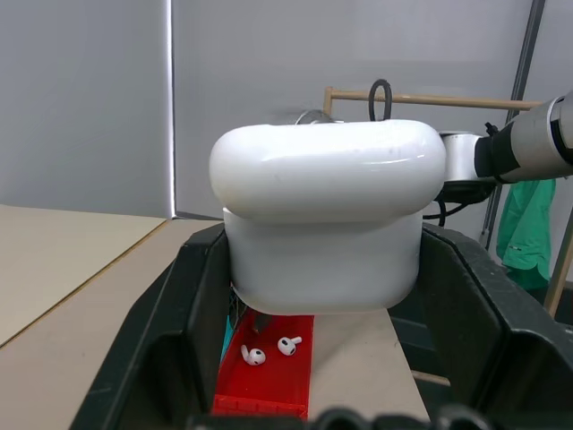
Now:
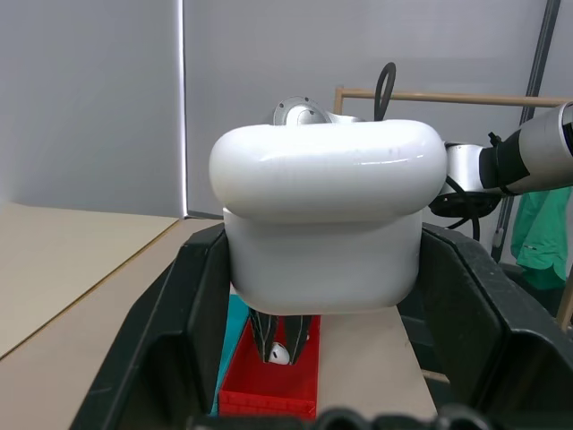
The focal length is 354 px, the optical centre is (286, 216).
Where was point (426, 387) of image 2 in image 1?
[416, 388]
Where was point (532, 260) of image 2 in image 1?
[517, 260]
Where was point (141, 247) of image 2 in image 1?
[128, 248]
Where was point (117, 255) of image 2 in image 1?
[103, 257]
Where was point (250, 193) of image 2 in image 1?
moved
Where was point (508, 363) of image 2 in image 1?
on the gripper
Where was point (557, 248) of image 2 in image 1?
[540, 249]
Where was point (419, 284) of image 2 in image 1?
on the gripper
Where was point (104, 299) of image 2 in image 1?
[89, 302]
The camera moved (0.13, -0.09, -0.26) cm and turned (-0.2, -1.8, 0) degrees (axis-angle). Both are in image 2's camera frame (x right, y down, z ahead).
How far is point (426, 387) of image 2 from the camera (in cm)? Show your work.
Match in image 1: (416, 388)
Lens distortion: small
Without the rotation = (416, 388) rotated by (0.2, 1.8, 0) degrees = (429, 389)
Parallax in x = 429 - 426 = 3 px, too small to triangulate
Depth: about 28.3 cm
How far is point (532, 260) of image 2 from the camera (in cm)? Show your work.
Match in image 1: (517, 260)
Lens distortion: small
Without the rotation = (517, 260) rotated by (0.2, 1.8, 0) degrees = (533, 260)
Parallax in x = 533 - 532 = 1 px, too small to triangulate
Depth: about 99.5 cm
